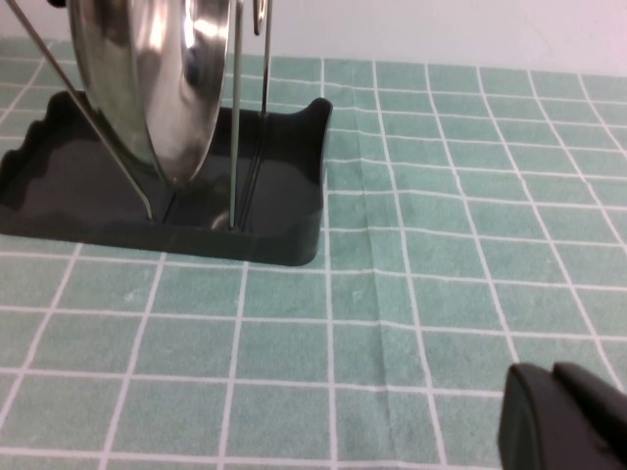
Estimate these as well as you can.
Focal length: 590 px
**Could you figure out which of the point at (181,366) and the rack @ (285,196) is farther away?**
The rack @ (285,196), it's more distant.

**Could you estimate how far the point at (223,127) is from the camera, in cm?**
Roughly 44.1 cm from the viewpoint.

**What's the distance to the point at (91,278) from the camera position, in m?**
Close to 0.327 m.

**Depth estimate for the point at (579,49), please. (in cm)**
54.4 cm, roughly.

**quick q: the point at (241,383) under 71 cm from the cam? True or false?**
True

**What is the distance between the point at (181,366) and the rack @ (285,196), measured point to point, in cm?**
Around 14.9 cm.

